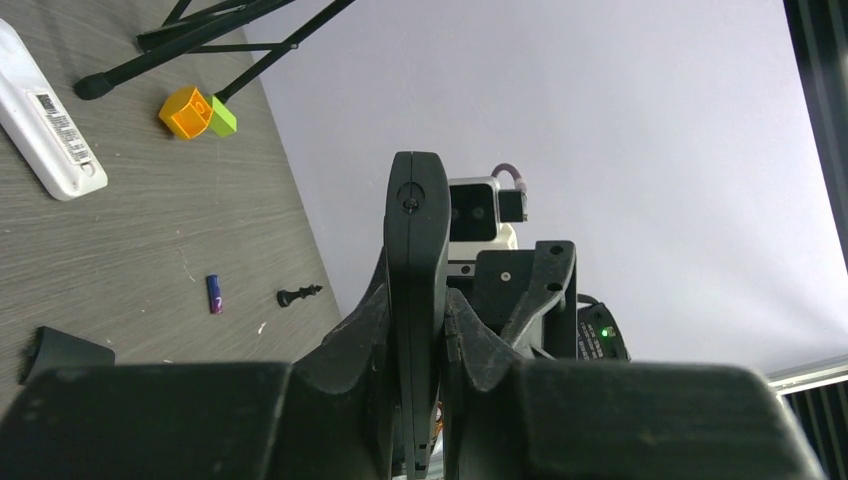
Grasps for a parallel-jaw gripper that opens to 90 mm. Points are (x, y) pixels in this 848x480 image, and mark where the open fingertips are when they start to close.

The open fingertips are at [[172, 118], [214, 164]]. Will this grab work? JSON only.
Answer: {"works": false, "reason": "finger_hits_object"}

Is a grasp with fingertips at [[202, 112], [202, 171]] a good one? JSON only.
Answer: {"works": false, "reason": "misses"}

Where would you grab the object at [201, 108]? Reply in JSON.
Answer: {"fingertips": [[154, 92], [196, 140]]}

